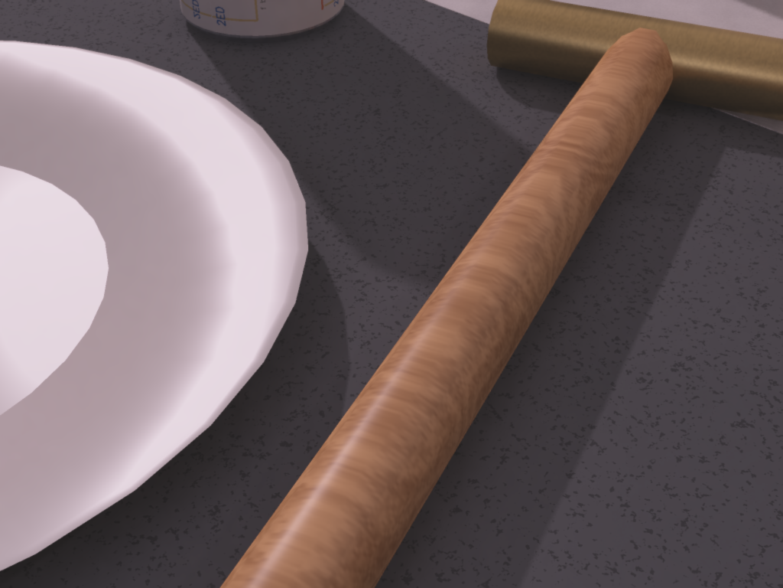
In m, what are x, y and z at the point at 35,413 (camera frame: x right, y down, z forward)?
(-0.084, 0.028, 0.278)

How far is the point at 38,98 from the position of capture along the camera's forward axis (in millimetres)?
394

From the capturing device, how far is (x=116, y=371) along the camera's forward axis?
0.28m

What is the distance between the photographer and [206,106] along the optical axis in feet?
1.24

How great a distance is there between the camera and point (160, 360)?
0.28m

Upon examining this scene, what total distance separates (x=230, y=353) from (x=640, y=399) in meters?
0.10

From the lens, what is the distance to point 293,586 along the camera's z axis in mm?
213

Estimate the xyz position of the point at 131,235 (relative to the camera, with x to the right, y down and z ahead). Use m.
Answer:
(-0.075, -0.017, 0.339)

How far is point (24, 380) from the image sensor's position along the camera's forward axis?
292 millimetres

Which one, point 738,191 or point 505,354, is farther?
point 738,191

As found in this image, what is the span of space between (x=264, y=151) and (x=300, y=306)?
5.7 cm

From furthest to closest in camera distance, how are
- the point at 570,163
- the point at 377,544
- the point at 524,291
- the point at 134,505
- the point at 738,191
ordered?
the point at 738,191
the point at 570,163
the point at 524,291
the point at 134,505
the point at 377,544

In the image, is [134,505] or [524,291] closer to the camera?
[134,505]

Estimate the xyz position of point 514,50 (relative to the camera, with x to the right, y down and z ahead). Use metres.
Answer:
(0.044, -0.087, 0.417)

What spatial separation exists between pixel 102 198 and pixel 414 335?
0.13 metres

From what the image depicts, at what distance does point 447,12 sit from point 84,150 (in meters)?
0.17

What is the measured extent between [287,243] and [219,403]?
65 mm

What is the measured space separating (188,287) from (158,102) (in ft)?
0.32

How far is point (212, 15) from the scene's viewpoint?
44.9cm

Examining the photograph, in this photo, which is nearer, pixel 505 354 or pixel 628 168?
pixel 505 354

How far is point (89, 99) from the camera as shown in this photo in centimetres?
39.0

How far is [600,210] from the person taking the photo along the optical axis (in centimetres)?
35.8

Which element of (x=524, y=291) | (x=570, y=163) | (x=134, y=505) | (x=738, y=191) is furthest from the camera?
(x=738, y=191)
